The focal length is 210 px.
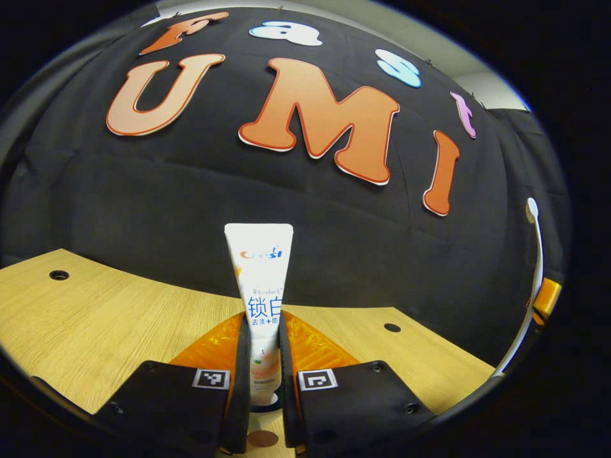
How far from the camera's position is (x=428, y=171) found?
506mm

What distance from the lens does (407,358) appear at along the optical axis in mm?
326

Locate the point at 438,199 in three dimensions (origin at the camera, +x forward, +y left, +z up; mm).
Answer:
(537, -428, 104)

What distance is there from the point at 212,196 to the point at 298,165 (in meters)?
0.20

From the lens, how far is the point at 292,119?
0.39 m

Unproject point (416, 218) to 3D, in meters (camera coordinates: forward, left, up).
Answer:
(0.538, -0.331, 0.036)

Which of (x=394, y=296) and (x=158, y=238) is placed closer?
(x=158, y=238)

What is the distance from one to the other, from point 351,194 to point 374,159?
0.388ft

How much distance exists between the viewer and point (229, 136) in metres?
0.37

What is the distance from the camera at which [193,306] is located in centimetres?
36.3

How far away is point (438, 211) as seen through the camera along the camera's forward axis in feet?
1.80

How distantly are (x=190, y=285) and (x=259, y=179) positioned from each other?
1.094 feet

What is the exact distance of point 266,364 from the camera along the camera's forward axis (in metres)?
0.11

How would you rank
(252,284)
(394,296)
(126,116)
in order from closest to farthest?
(252,284) < (126,116) < (394,296)

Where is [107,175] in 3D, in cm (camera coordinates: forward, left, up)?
(29.7, 46.4, 15.7)

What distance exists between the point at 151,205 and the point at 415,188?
0.67m

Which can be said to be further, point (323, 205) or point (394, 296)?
point (394, 296)

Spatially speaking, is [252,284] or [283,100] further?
[283,100]

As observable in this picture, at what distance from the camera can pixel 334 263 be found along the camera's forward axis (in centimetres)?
50.5

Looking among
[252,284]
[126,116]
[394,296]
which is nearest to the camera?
[252,284]

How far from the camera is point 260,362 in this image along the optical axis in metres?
0.11

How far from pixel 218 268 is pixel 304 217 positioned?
0.24 meters

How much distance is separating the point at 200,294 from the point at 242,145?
40.5cm
